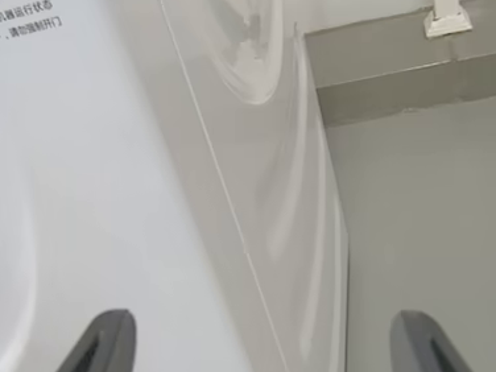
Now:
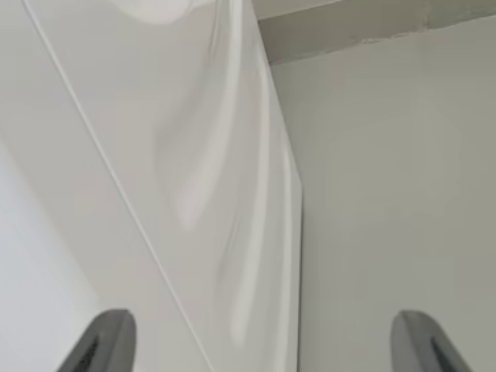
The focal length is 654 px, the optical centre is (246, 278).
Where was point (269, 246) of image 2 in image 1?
[326, 284]
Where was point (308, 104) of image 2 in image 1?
[354, 165]
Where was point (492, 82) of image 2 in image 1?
out of view
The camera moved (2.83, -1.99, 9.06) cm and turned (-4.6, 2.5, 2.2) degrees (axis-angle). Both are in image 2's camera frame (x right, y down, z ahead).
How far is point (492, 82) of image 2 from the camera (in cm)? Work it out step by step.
Match in image 1: out of view, so can't triangulate
Depth ≈ 82.0 cm
